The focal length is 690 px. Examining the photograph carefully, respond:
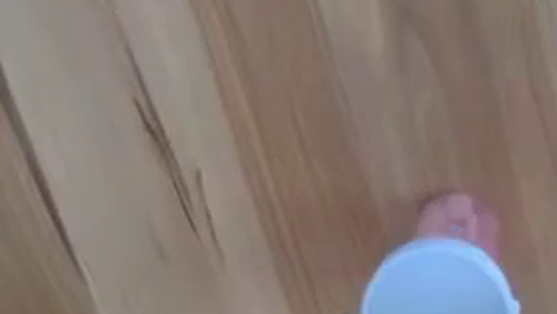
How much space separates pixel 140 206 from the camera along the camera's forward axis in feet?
0.66

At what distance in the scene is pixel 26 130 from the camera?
20.6 cm

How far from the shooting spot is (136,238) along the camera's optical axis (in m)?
0.20

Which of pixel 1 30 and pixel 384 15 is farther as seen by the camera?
pixel 1 30

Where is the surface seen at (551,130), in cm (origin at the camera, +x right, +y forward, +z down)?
(6.7, 16.1, -0.7)

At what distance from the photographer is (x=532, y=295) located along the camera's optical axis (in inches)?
6.62

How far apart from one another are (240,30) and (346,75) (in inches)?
1.15

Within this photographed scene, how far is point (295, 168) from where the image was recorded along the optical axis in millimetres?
184

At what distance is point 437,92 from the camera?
169 mm

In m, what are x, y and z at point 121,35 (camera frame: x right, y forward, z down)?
(-0.039, 0.193, -0.031)

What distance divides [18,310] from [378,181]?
115mm

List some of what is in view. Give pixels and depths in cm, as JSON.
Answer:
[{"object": "upright pink bottle", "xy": [441, 312], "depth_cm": 11.2}]

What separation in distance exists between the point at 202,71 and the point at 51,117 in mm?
45

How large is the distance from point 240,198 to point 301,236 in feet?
0.06

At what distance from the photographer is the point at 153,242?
0.656 ft

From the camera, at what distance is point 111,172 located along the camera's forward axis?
201 millimetres

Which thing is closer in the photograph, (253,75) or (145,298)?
(253,75)

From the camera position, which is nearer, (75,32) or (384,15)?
(384,15)
